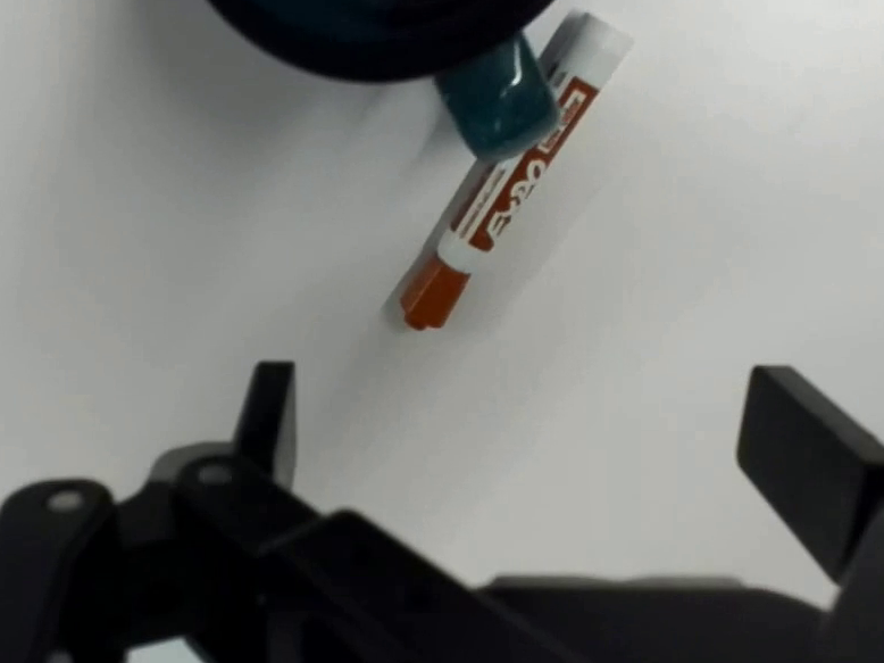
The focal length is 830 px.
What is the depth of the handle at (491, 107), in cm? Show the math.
True span ≈ 2.4 cm
Endpoints: (455, 126), (545, 80)
Span in pixels = √((545 − 455)² + (126 − 80)²) = 101 px
Distance = focal length × true span ÷ span in pixels = 830 × 2.4 ÷ 101 = 19.7 cm
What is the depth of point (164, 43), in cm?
28.7
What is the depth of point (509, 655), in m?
0.074
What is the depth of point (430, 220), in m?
0.295
